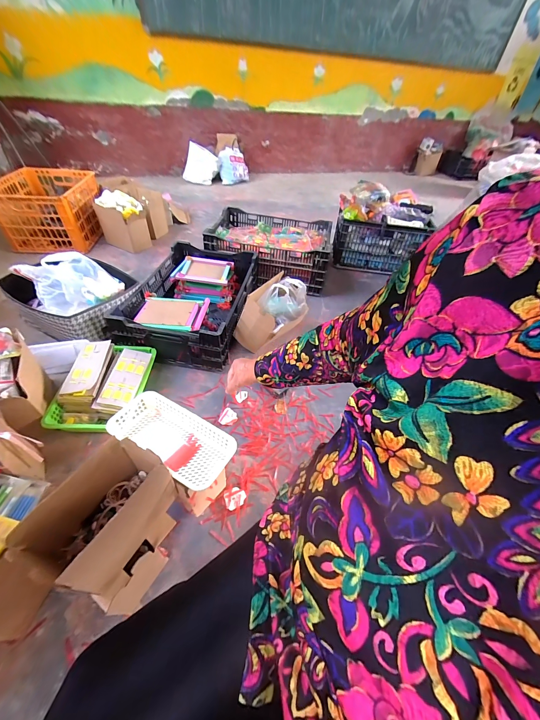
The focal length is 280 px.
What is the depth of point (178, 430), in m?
0.59
